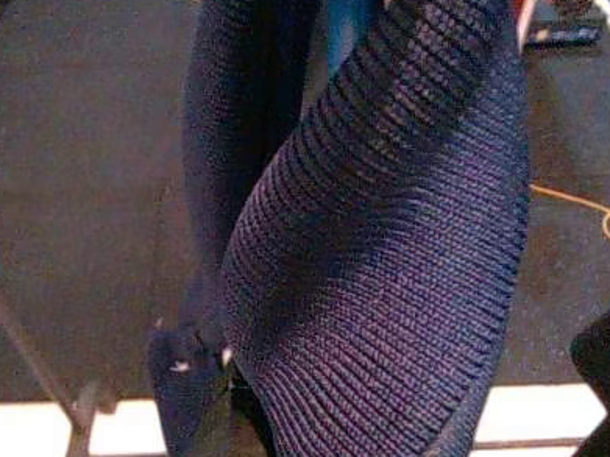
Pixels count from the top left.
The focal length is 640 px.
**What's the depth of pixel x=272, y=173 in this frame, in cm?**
6.6

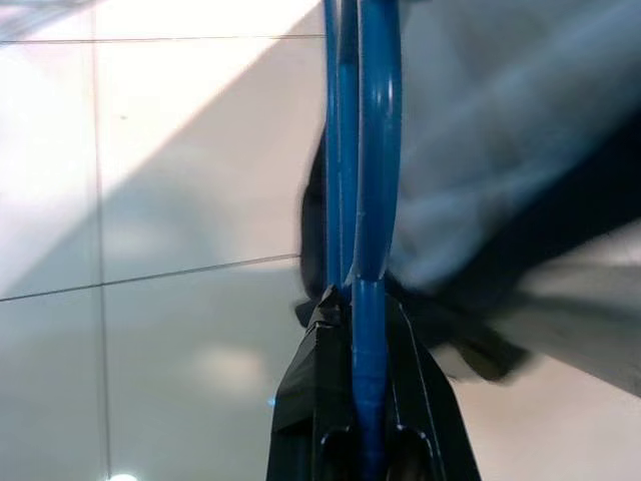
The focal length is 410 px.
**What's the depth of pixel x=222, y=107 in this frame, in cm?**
81.2

